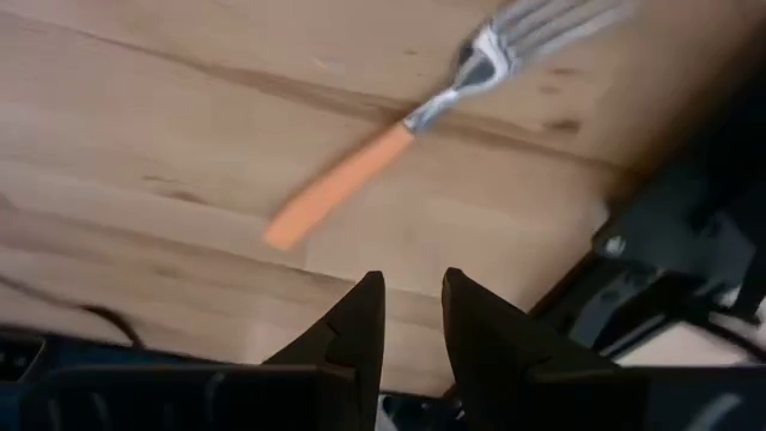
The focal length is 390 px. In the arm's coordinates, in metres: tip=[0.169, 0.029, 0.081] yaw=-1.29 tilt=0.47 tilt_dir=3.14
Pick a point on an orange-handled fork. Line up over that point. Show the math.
Orange-handled fork: pixel (396, 143)
Spot straight below the gripper: (433, 116)
Offset right in the picture ≈ -0.016 m
Offset up in the picture ≈ -0.015 m
Picture right, in the arm's axes = (cos(yaw), sin(yaw)) = (cos(-1.29), sin(-1.29)) = (0.277, -0.961)
Picture up, in the arm's axes = (-sin(yaw), cos(yaw)) = (0.961, 0.277)
Move = offset right × picture right + offset up × picture up = -0.016 × (0.277, -0.961) + (-0.015) × (0.961, 0.277) = (-0.019, 0.011) m
Target = tip + move = (0.169, 0.029) + (-0.019, 0.011) = (0.150, 0.040) m
Distance to move = √((-0.019)² + 0.011²) = 0.022 m
Lined up before the move (within 0.02 m)? 0.022 ≥ 0.02, so no
